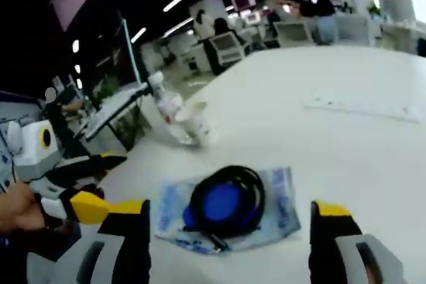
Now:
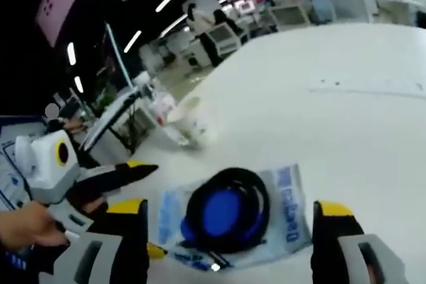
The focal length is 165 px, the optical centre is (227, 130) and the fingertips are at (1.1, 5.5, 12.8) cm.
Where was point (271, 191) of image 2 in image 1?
[267, 187]
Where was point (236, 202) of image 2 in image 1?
[236, 194]
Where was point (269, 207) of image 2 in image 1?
[265, 200]
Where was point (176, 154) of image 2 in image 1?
[180, 151]
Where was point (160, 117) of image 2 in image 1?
[168, 116]
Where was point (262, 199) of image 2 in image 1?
[258, 193]
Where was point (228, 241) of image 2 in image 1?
[227, 227]
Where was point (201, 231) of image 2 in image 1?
[203, 218]
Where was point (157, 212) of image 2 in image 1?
[160, 201]
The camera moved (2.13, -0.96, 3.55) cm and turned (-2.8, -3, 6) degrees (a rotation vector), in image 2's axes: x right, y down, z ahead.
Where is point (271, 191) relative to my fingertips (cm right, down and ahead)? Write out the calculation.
In image 1: (267, 187)
Lens distortion: small
With the camera's turn undone = (267, 187) rotated by (2.8, 3, -6) degrees = (281, 174)
Shift in y = 174 - 191 = -17 px
Pixels from centre = 174 - 130 = 44 px
Depth = (focal length × move down - pixels from centre × move ahead) / shift = (165 × (-0.96) - 44 × 3.55) / (-17) = (-158.4 - 156.2) / (-17) = -314.6 / (-17) = 18.5 cm
Right of the camera ≈ 5.3 cm
Down from the camera ≈ 7.4 cm
From the fingertips = (right, down, depth) - fingertips = (5.3, 7.4, 18.5) - (1.1, 5.5, 12.8) = (4.2, 1.9, 5.7) cm
Between the fingers? no
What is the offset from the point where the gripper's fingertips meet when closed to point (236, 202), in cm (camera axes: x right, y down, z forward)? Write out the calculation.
In image 1: (236, 194)
Lens distortion: small
With the camera's turn undone = (236, 194) rotated by (2.8, 3, -6) degrees = (251, 183)
Shift in y = 183 - 202 = -19 px
Pixels from centre = 183 - 130 = 53 px
Depth = (focal length × move down - pixels from centre × move ahead) / shift = (165 × (-0.96) - 53 × 3.55) / (-19) = (-158.4 - 188.15) / (-19) = -346.55 / (-19) = 18.2 cm
Right of the camera ≈ 1.1 cm
Down from the camera ≈ 8.5 cm
From the fingertips = (right, down, depth) - fingertips = (1.1, 8.5, 18.2) - (1.1, 5.5, 12.8) = (0.0, 3.0, 5.4) cm
Between the fingers? no
